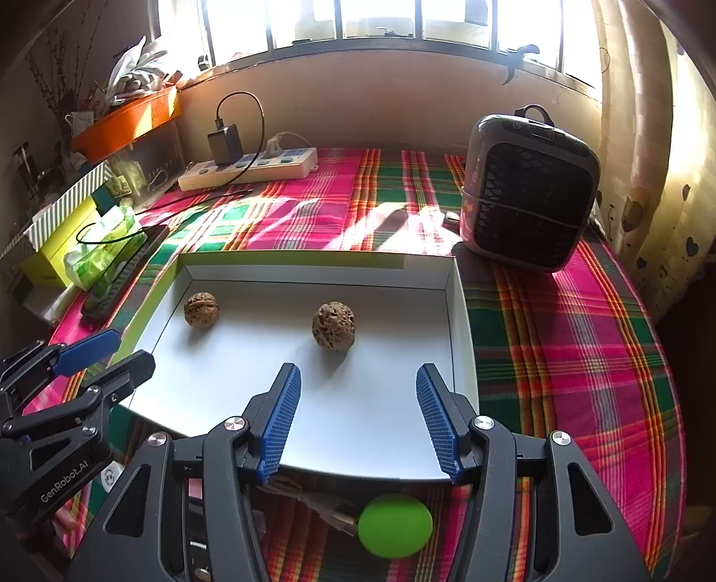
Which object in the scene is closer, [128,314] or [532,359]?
[532,359]

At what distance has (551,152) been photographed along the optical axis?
141 millimetres

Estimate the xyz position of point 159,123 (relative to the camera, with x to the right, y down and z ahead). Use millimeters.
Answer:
(-389, -352, 356)

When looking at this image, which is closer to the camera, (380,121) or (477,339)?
(477,339)

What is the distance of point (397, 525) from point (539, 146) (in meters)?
0.25

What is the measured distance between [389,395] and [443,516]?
83mm

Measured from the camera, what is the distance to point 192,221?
1.049ft

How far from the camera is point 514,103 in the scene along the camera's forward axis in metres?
0.34

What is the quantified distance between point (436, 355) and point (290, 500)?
13.0 cm

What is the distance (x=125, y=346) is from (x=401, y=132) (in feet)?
1.70

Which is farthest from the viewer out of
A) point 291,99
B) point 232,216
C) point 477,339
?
point 291,99

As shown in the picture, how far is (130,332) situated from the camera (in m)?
0.16

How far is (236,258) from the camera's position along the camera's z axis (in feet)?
0.70

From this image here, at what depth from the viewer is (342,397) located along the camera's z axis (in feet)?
0.53

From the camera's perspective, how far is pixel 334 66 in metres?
0.36

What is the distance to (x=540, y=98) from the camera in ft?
1.03

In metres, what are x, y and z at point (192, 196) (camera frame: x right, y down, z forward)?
(-0.275, -0.174, 0.380)
